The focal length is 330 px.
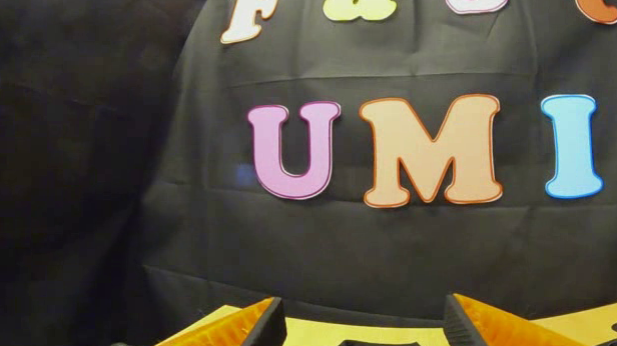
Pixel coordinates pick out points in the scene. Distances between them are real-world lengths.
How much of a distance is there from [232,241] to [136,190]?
1.233 feet

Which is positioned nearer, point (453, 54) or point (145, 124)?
point (453, 54)

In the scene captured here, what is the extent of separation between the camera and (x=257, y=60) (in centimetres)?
93.9

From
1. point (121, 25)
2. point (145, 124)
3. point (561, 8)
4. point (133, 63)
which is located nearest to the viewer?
point (561, 8)

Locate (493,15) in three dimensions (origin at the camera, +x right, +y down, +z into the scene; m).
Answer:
(0.456, -0.458, 0.612)

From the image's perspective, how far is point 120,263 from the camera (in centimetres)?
86.7

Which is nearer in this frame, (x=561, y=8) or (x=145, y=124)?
(x=561, y=8)

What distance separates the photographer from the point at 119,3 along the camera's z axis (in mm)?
649

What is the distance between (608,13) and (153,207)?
5.007 ft

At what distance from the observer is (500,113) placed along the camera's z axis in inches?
24.32

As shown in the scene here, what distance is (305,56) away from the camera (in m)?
0.86

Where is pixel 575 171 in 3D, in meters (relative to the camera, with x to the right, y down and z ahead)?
(0.606, 0.010, 0.540)

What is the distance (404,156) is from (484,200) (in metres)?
0.23

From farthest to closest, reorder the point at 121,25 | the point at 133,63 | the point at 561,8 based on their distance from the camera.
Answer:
1. the point at 133,63
2. the point at 121,25
3. the point at 561,8

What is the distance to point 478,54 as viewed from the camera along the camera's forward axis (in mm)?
637

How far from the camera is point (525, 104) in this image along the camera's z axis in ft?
1.93

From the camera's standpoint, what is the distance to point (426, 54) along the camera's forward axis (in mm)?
705

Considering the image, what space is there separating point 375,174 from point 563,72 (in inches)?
21.98

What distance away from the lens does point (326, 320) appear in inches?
32.10

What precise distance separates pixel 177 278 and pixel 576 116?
125.4cm

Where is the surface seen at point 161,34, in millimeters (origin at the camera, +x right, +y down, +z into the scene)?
(-507, -491, 872)

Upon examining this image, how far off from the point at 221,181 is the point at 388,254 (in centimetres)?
54.7
